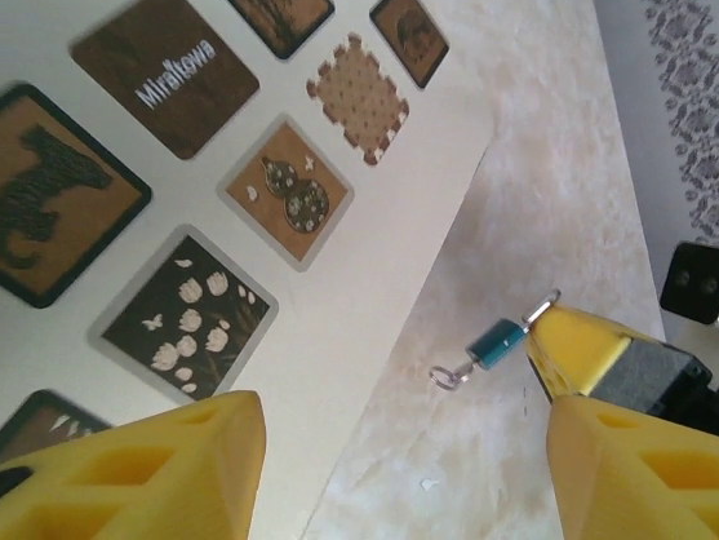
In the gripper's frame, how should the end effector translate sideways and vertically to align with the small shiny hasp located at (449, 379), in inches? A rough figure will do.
Right: 1 inch and down: 6 inches.

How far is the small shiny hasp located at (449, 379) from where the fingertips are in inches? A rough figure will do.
9 inches.

